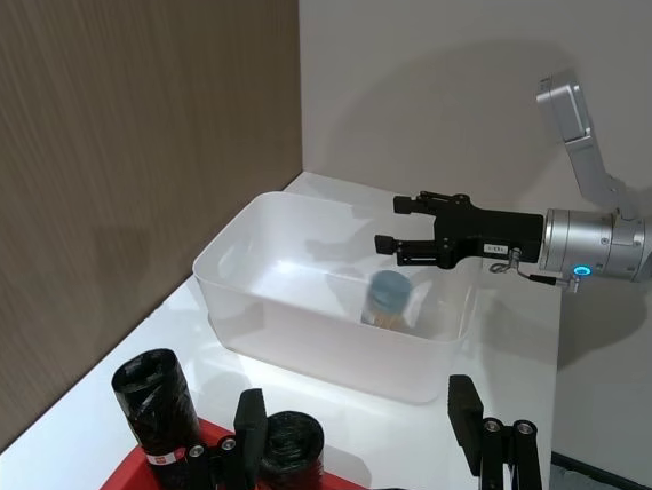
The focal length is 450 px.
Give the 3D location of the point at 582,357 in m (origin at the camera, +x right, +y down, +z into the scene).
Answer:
(0.508, 0.223, 0.870)

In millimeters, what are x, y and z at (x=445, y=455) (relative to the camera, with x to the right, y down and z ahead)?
(119, 209, 441)

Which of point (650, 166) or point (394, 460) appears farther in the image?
point (650, 166)

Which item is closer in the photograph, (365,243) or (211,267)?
(211,267)

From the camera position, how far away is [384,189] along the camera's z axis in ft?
2.802

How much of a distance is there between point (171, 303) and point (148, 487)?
10.61 inches

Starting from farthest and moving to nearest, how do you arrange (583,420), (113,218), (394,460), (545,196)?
(583,420) → (545,196) → (113,218) → (394,460)

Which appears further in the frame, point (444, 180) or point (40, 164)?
point (444, 180)

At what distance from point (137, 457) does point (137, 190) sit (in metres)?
0.288

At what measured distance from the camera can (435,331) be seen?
0.573 meters

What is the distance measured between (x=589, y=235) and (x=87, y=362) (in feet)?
1.760

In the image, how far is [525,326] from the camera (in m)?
0.583

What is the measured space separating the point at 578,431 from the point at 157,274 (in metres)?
0.952

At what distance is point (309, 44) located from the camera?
76.2 centimetres

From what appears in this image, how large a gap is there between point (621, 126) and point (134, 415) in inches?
27.61

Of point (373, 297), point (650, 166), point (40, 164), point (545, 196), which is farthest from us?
point (545, 196)

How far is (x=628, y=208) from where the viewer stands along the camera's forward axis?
354 millimetres

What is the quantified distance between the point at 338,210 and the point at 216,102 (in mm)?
218

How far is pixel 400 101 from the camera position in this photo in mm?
747

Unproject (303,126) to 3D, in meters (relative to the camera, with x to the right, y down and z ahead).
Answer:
(-0.042, -0.223, 0.852)

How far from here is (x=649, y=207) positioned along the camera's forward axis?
0.670 metres

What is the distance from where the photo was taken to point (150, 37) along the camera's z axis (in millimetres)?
479

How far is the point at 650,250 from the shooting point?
0.346 metres
